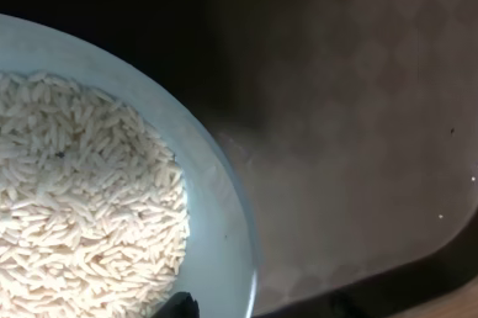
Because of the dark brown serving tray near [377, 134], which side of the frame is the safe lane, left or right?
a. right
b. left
b.
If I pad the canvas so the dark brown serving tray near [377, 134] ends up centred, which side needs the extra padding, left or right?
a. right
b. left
a.
